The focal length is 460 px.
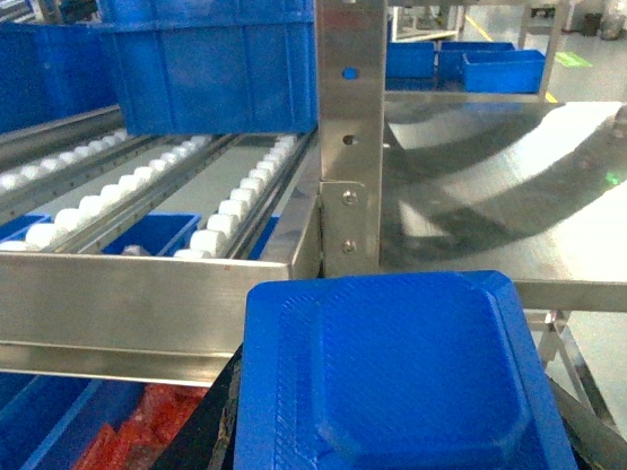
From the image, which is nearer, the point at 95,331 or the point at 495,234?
the point at 95,331

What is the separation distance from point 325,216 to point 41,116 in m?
0.639

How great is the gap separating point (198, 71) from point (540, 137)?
0.590 m

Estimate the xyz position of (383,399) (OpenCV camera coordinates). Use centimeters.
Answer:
(0.9, 2.2, 6.0)

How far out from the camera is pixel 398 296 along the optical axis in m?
0.070

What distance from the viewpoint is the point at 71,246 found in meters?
0.416

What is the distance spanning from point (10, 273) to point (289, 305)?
29.5 cm

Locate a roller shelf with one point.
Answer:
(163, 209)

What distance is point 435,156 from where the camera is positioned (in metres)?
0.739

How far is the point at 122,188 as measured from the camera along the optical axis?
507mm

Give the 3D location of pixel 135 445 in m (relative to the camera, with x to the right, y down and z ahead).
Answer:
(-0.283, 0.335, 0.721)

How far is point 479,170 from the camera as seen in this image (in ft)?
2.256

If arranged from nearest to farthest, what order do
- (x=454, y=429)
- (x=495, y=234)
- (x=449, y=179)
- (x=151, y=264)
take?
(x=454, y=429)
(x=151, y=264)
(x=495, y=234)
(x=449, y=179)

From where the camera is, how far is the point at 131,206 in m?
0.516

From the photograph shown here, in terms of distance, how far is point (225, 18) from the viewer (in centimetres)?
66.5

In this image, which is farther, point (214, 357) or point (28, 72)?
point (28, 72)

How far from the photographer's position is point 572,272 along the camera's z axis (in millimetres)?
455

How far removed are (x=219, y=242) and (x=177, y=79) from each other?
0.436 m
